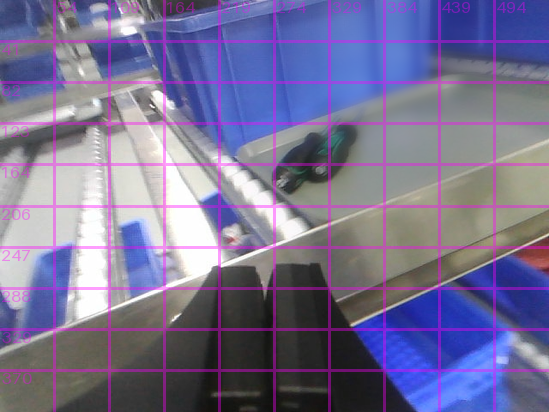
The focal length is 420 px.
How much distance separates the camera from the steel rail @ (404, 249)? 12.8 in.
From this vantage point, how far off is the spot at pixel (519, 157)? 13.2 in.
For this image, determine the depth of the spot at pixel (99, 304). 12.7 in.
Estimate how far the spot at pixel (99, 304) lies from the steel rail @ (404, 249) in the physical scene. 9.3 in.
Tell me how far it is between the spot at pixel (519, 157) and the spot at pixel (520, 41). 17.3 in.
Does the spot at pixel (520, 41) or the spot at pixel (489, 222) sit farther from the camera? The spot at pixel (520, 41).
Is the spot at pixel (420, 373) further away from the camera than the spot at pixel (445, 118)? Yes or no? Yes.
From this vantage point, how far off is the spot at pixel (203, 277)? 10.7 in.
